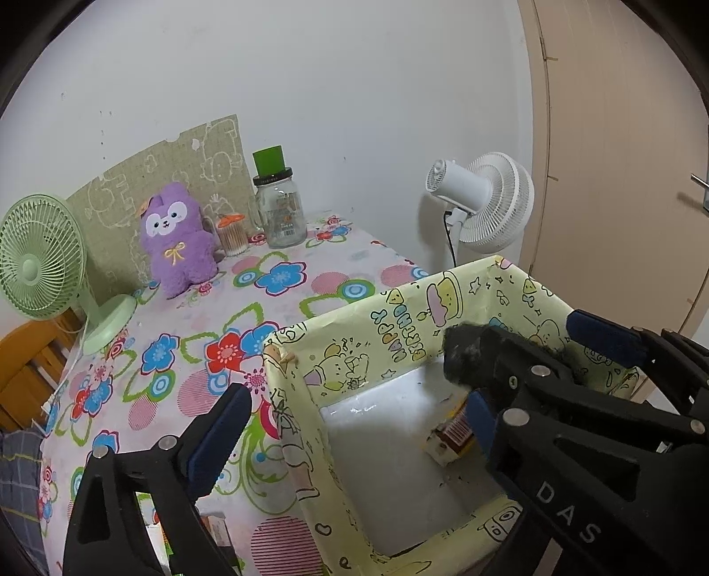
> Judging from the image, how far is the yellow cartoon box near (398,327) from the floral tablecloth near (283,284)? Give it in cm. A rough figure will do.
25 cm.
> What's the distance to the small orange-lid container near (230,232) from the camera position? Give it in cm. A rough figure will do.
47 cm.
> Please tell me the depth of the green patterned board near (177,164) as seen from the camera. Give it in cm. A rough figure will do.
41 cm.
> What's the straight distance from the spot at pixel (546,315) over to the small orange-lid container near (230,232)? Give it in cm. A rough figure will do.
51 cm.
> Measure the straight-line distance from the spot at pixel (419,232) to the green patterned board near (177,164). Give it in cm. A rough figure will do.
69 cm.
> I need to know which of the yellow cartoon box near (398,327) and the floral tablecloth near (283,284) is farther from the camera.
The floral tablecloth.
